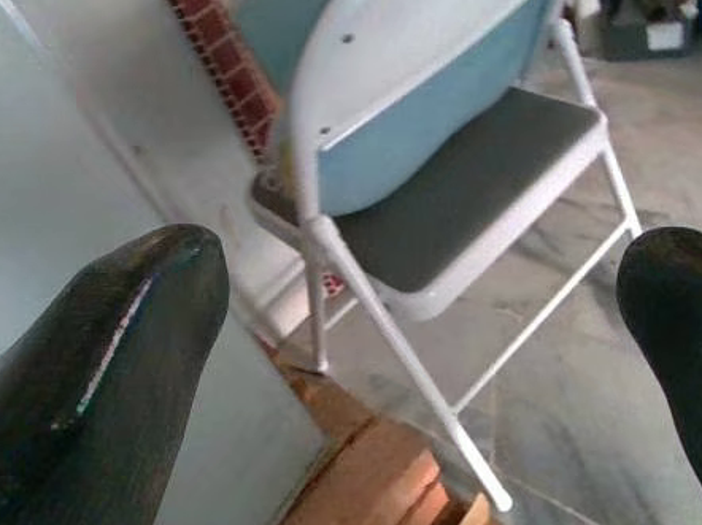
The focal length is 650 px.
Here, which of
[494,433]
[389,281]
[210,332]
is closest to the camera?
[210,332]

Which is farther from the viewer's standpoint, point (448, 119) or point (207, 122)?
point (207, 122)

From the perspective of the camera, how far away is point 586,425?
927 millimetres

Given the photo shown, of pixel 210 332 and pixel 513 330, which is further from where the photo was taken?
pixel 513 330

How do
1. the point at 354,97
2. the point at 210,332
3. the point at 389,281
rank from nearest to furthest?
1. the point at 210,332
2. the point at 354,97
3. the point at 389,281

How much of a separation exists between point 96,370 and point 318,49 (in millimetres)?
439

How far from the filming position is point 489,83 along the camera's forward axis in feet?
2.632

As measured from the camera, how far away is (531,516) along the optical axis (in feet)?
2.869

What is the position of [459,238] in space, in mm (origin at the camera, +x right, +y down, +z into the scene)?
(120, -27, 711)

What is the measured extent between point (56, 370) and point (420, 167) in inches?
30.21

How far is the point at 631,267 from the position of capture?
9.5cm

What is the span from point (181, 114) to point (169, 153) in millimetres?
62

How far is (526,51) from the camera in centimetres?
82.4

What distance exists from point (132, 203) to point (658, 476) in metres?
0.742

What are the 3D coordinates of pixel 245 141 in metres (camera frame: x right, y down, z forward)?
(-0.176, -0.202, 1.078)

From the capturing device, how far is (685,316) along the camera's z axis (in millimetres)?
85

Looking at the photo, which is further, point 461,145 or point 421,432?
point 421,432

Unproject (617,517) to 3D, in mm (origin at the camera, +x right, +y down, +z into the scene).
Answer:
(343, 330, 835)

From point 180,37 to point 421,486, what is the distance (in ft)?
2.352

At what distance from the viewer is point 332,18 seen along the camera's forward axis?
1.505 feet

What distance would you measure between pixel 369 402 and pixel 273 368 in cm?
39.9

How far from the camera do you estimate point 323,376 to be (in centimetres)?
114.8

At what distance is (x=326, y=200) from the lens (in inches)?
26.05
